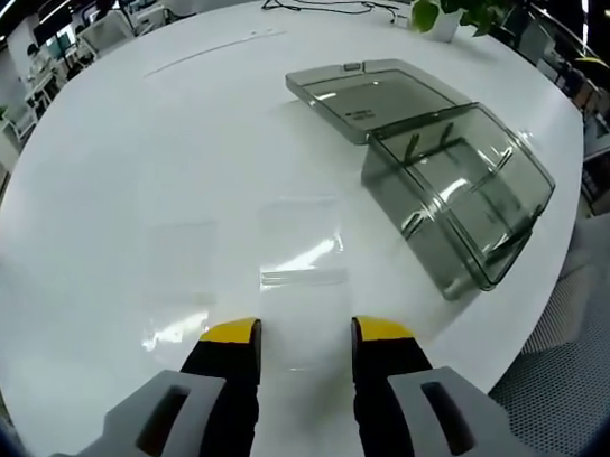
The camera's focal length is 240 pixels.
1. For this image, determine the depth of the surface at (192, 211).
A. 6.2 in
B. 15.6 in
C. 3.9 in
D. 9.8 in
A
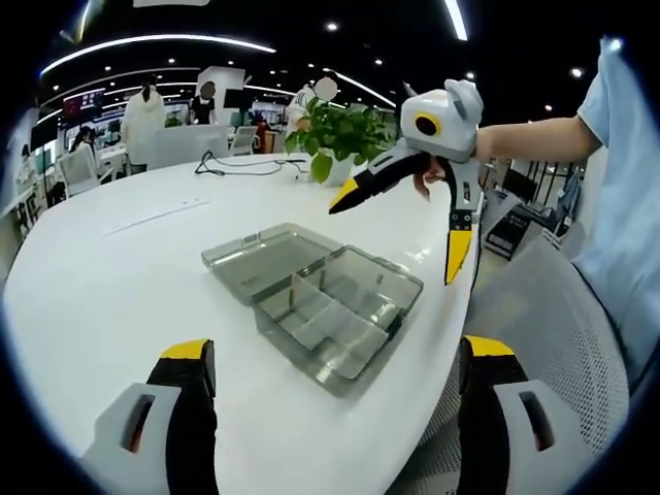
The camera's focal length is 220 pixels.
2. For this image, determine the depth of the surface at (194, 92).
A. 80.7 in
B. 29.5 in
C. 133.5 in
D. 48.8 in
C
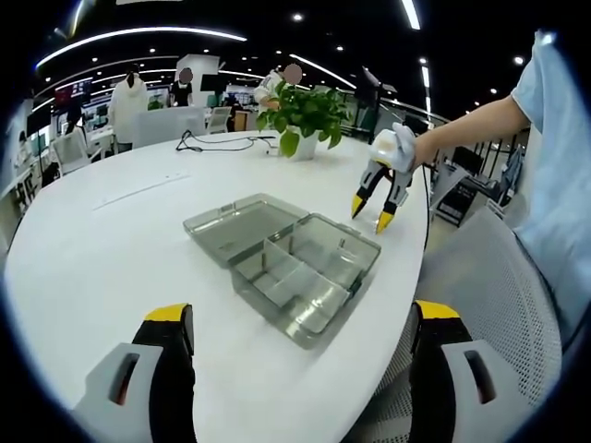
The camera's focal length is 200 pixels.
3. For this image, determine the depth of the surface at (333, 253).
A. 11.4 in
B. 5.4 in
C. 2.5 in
A
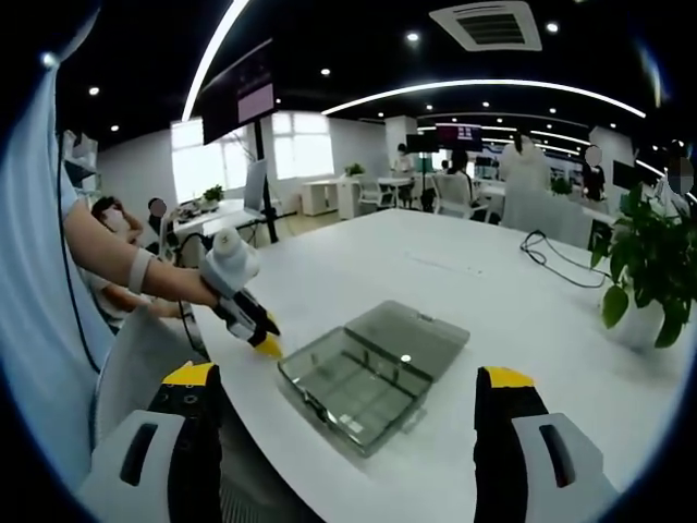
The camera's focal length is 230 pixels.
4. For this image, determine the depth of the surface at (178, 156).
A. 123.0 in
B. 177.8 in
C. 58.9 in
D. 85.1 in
A
